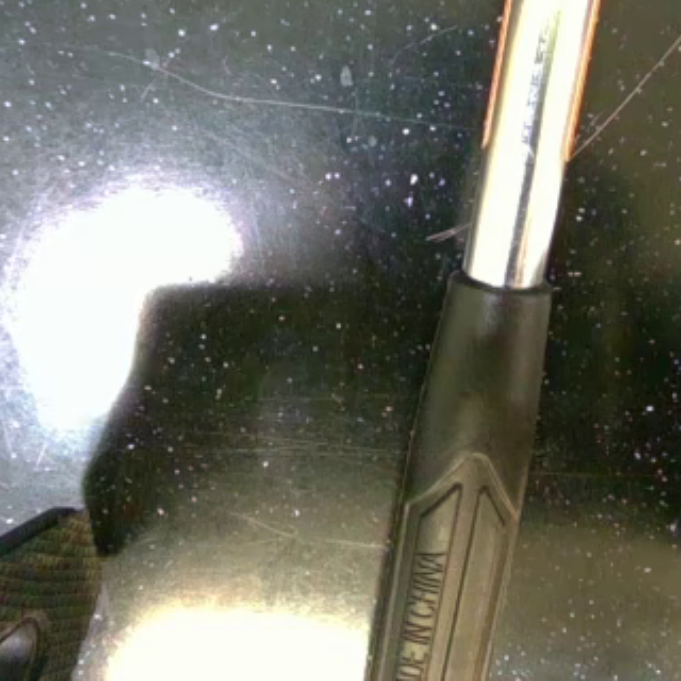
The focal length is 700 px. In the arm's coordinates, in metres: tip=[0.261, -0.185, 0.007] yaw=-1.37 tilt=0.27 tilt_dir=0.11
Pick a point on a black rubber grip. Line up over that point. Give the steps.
Black rubber grip: pixel (484, 405)
Where the gripper would land: (427, 518)
Error right in the image ≈ 0.006 m
Error up in the image ≈ 0.021 m
Image right, in the arm's axes = (cos(yaw), sin(yaw)) = (cos(-1.37), sin(-1.37)) = (0.199, -0.980)
Image up, in the arm's axes = (-sin(yaw), cos(yaw)) = (0.980, 0.199)
Move = error right × image right + error up × image up = 0.006 × (0.199, -0.980) + 0.021 × (0.980, 0.199) = (0.022, -0.002) m
New position = tip + move = (0.261, -0.185) + (0.022, -0.002) = (0.283, -0.187) m
Distance to move = √(0.022² + (-0.002)²) = 0.022 m
Lined up already (within 0.02 m)? 0.022 ≥ 0.02, so no
